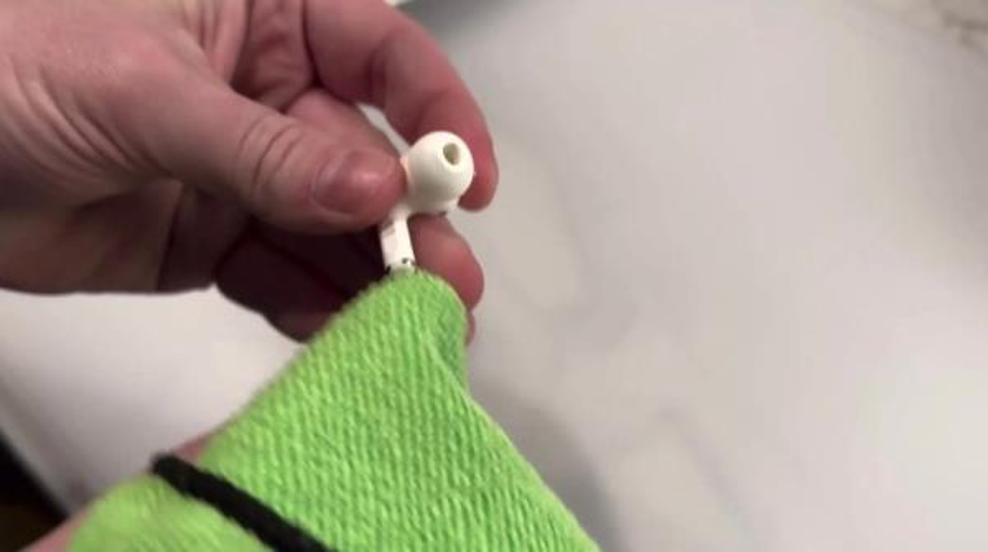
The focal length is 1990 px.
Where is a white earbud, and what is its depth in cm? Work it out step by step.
Location: (425, 191)
Opposite edges: (386, 266), (456, 135)
Apparent size = √((456 - 386)² + (266 - 135)²) = 149 px
Real size ≈ 2.9 cm
Depth = focal length × real size / apparent size = 1990 × 2.9 / 149 = 38.7 cm
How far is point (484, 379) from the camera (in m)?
0.501
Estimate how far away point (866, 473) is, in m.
0.467
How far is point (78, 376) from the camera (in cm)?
50.1
